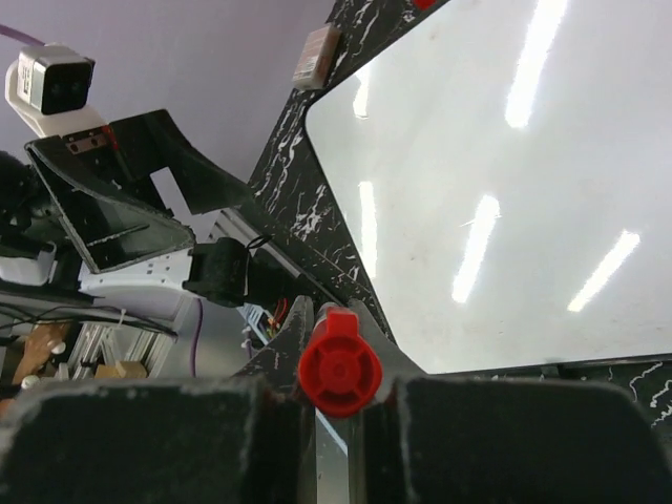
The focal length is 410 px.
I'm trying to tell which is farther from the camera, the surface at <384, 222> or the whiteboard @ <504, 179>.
surface at <384, 222>
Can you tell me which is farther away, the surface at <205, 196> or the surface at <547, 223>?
surface at <205, 196>
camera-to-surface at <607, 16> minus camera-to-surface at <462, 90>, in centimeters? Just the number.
-6.4
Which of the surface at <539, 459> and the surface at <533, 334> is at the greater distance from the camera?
surface at <533, 334>
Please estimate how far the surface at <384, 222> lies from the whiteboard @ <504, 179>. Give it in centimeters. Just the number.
11.4
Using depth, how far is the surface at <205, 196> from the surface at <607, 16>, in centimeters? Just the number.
33.0
